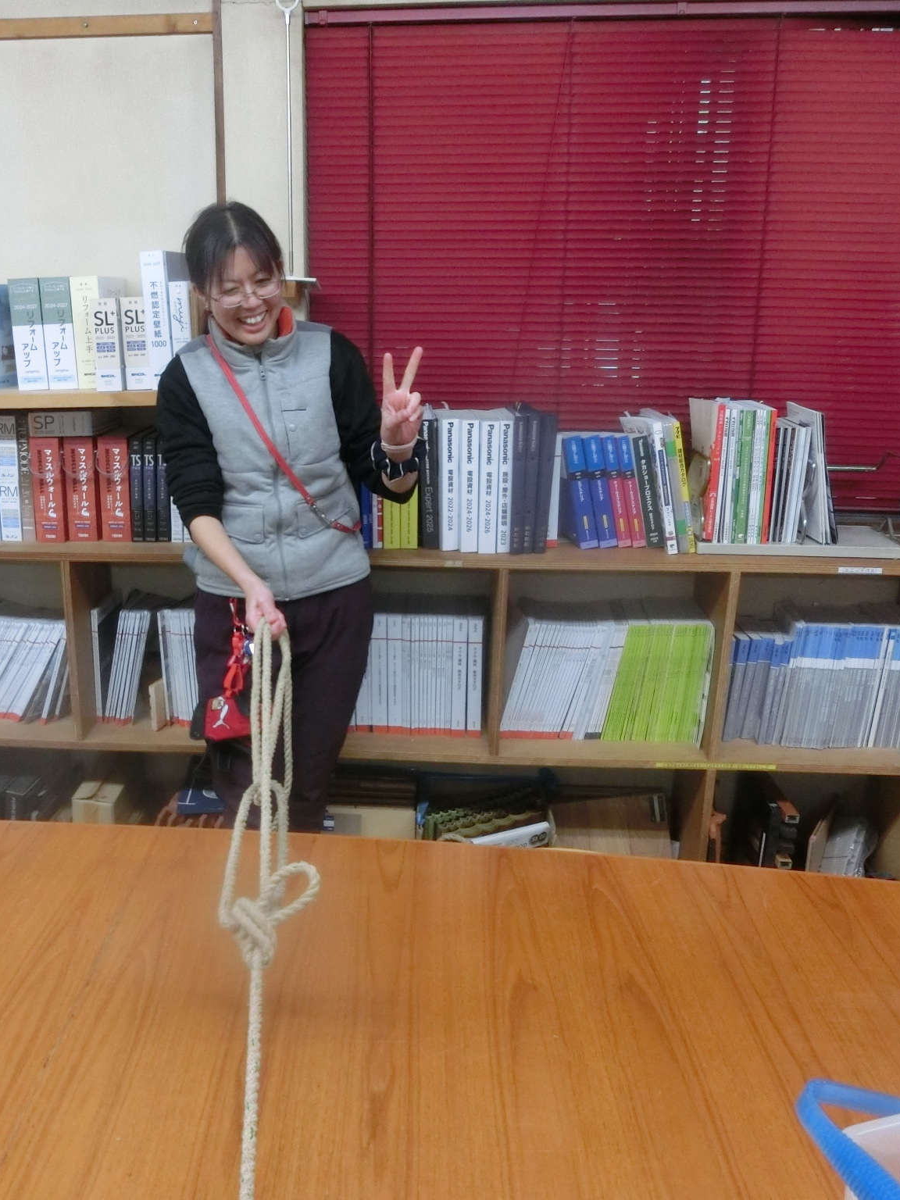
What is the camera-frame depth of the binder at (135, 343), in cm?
254.1
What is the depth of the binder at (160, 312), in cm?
253.5
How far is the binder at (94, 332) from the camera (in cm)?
263.3
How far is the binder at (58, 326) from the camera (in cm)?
258.1
